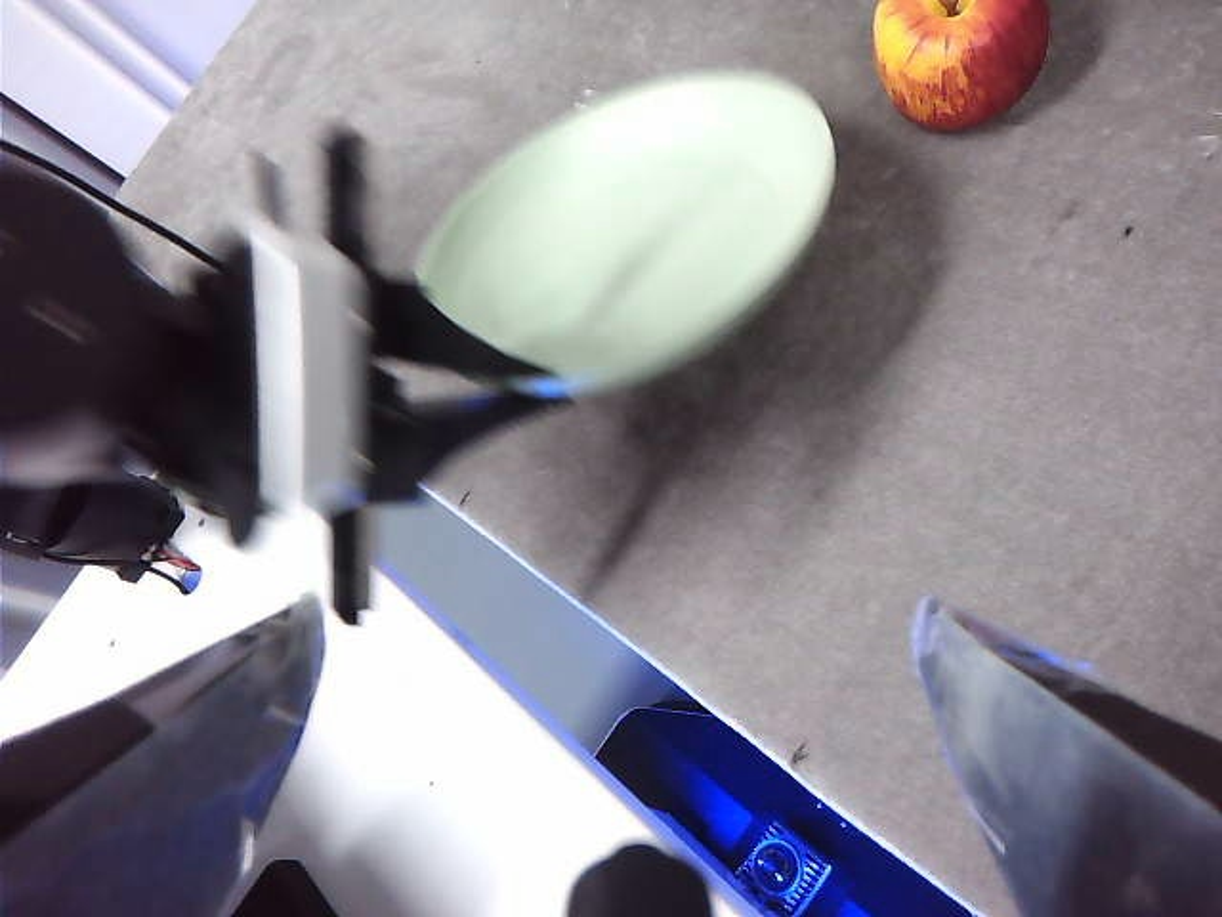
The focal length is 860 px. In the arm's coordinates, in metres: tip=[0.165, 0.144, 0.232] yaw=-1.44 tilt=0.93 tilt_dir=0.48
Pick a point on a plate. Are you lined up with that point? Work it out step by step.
Plate: pixel (631, 218)
Going straight down, the gripper lands at: (875, 790)
Error right in the image: about -0.084 m
Error up in the image: about 0.275 m
Image right, in the arm's axes = (cos(yaw), sin(yaw)) = (cos(-1.44), sin(-1.44)) = (0.130, -0.991)
Image up, in the arm's axes = (-sin(yaw), cos(yaw)) = (0.991, 0.130)
Move = error right * image right + error up * image up = -0.084 * (0.130, -0.991) + 0.275 * (0.991, 0.130) = (0.262, 0.119) m
Target = tip + move = (0.165, 0.144) + (0.262, 0.119) = (0.427, 0.263) m
Length of the move = sqrt(0.262^2 + 0.119^2) = 0.288 m
Lined up (within 0.02 m)? 0.288 >= 0.02, so no
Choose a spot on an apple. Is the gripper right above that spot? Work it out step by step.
Apple: pixel (963, 52)
Going straight down, the gripper lands at: (875, 790)
Error right in the image: about 0.081 m
Error up in the image: about 0.270 m
Image right, in the arm's axes = (cos(yaw), sin(yaw)) = (cos(-1.44), sin(-1.44)) = (0.130, -0.991)
Image up, in the arm's axes = (-sin(yaw), cos(yaw)) = (0.991, 0.130)
Move = error right * image right + error up * image up = 0.081 * (0.130, -0.991) + 0.270 * (0.991, 0.130) = (0.278, -0.045) m
Target = tip + move = (0.165, 0.144) + (0.278, -0.045) = (0.443, 0.099) m
Length of the move = sqrt(0.278^2 + (-0.045)^2) = 0.282 m
Lined up (within 0.02 m)? 0.282 >= 0.02, so no
